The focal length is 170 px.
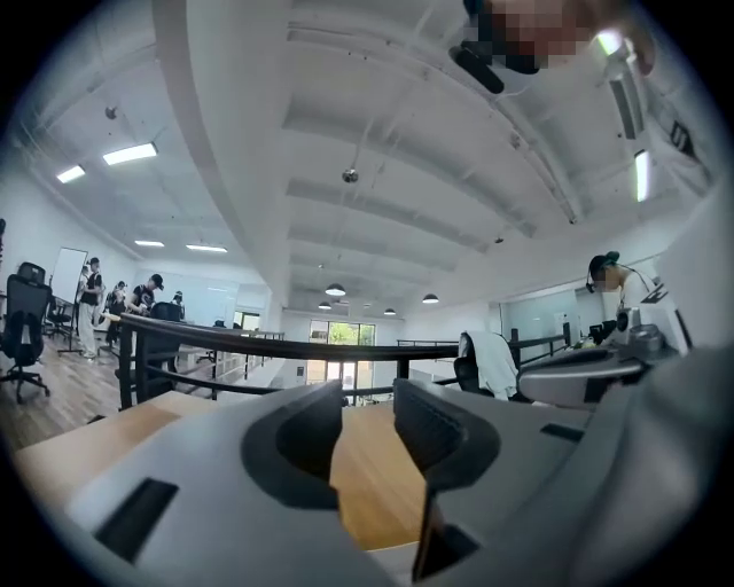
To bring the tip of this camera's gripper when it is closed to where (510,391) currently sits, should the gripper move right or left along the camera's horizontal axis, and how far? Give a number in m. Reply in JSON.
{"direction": "right", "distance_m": 0.741}

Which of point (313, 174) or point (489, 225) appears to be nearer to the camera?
point (313, 174)

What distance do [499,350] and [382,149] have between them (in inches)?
108.85

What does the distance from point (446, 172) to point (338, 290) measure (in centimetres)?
335.1

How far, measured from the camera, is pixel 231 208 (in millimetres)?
1300

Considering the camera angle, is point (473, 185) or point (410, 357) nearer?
point (410, 357)

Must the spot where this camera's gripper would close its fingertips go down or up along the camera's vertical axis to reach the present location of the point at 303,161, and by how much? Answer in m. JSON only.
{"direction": "up", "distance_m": 2.172}

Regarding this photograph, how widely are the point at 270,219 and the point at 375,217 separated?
216.1cm

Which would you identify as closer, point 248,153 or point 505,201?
point 248,153

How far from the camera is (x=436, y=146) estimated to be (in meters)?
2.003

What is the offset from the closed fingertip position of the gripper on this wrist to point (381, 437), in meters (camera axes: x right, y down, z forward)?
(0.026, 0.386, 0.320)

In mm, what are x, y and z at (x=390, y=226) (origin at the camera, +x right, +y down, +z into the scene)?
(484, -1560, 3953)

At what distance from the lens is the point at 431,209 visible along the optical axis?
3389mm

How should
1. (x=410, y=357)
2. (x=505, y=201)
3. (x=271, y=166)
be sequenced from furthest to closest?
(x=505, y=201), (x=271, y=166), (x=410, y=357)

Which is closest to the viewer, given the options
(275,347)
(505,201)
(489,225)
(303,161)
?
(275,347)

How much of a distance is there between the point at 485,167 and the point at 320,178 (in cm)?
286.9

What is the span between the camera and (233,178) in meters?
1.132

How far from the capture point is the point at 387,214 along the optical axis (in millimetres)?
3510

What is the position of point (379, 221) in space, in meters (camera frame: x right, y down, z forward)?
(0.204, -1.610, 3.803)

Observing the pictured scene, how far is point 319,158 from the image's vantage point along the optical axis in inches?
90.67

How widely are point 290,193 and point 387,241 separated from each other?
2.659 meters

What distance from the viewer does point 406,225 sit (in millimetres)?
3720

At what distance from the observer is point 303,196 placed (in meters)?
2.886

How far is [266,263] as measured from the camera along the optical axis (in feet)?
9.611

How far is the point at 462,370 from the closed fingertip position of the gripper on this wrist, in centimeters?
92.1

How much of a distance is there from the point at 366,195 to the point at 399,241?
1733 millimetres

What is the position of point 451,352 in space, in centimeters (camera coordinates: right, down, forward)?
(53.0, 39.8, 103.7)
